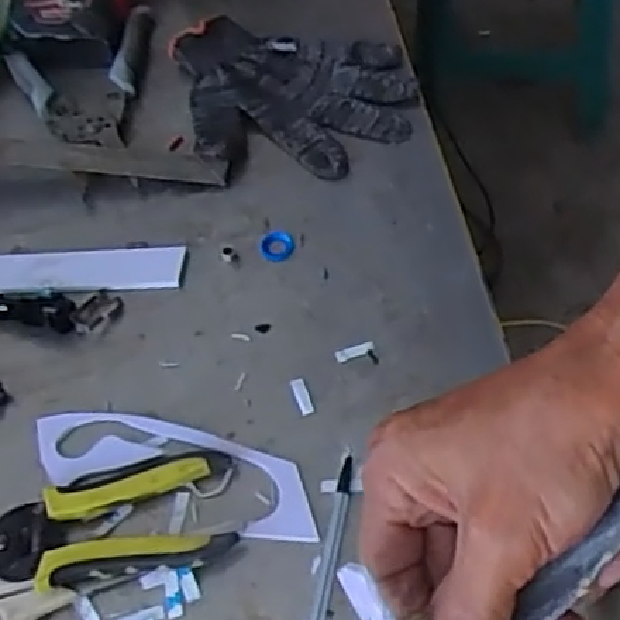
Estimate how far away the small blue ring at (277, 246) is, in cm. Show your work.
Endpoints: (260, 246), (295, 246)
Actual size ≈ 2.4 cm
Apparent size = 295 - 260 = 35 px
Focal length ≈ 860 px
Depth = focal length × actual size / apparent size = 860 × 2.4 / 35 = 59.0 cm
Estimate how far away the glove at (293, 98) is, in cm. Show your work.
Endpoints: (168, 52), (419, 93)
Actual size ≈ 19.5 cm
Apparent size = √((419 - 168)² + (93 - 52)²) = 254 px
Depth = focal length × actual size / apparent size = 860 × 19.5 / 254 = 66.0 cm
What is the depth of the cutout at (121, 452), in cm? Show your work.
Endpoints: (35, 432), (312, 510)
Actual size ≈ 16.7 cm
Apparent size = √((312 - 35)² + (510 - 432)²) = 288 px
Depth = focal length × actual size / apparent size = 860 × 16.7 / 288 = 49.9 cm
